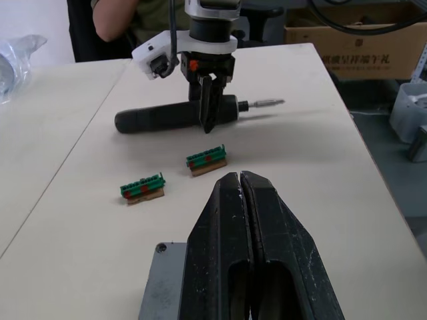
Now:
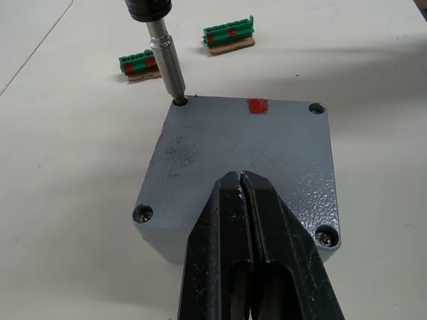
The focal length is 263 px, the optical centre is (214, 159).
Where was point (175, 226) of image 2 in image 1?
out of view
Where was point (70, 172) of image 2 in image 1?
[79, 292]
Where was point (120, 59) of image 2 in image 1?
[121, 187]
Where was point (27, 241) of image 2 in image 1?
out of view
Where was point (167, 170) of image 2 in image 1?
[150, 309]
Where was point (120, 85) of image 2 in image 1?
[120, 207]
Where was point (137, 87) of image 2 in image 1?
[134, 209]
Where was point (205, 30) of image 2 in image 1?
[187, 158]
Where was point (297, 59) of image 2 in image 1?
hidden
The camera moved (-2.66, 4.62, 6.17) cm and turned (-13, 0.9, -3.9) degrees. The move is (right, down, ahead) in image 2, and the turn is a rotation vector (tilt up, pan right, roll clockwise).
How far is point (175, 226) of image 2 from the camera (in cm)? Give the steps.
Match in image 1: out of view, so can't triangulate
Estimated depth ≈ 9.8 cm
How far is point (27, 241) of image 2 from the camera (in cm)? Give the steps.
Match in image 1: out of view, so can't triangulate
Estimated depth ≈ 15.5 cm
